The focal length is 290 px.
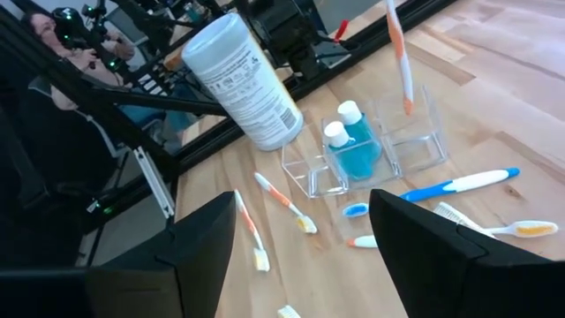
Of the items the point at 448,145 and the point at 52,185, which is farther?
the point at 52,185

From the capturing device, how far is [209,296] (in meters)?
0.080

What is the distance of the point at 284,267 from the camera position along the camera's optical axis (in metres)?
0.354

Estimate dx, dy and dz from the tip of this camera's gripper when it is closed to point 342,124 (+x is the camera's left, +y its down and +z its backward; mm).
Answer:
(-64, -56, -235)

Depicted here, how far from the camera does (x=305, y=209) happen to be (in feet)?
1.297

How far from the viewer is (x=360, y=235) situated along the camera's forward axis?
1.082 ft

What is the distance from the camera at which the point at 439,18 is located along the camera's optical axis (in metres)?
0.521

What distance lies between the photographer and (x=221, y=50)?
15.52 inches

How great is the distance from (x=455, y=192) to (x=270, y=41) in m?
0.373

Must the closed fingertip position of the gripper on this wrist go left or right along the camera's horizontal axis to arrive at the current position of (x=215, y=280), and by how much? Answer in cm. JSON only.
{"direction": "left", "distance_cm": 3.0}

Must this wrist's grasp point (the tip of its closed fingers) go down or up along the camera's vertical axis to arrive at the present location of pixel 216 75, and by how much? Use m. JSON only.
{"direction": "up", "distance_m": 0.134}

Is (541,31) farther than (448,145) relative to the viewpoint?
Yes

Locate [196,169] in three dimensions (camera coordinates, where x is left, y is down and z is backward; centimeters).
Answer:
(18.1, 2.8, -61.7)

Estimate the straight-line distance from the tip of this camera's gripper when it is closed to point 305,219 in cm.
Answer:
26.9

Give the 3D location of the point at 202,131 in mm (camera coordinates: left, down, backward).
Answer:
(192, -60, -705)

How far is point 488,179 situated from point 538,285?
295mm

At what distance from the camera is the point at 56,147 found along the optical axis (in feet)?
8.358

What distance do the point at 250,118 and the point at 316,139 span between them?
0.114 metres

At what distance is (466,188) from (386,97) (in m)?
0.206

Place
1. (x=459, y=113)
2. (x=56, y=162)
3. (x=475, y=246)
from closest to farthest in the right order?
(x=475, y=246) < (x=459, y=113) < (x=56, y=162)

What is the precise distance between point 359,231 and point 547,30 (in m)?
0.370

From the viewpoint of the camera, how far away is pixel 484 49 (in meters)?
0.415

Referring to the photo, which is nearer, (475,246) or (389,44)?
(475,246)

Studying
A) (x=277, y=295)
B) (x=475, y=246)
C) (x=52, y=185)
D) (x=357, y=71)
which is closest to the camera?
(x=475, y=246)

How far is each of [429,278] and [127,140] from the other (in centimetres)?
58.7

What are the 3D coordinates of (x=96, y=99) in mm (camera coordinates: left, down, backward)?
(322, -99, -498)

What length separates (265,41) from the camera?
522 mm
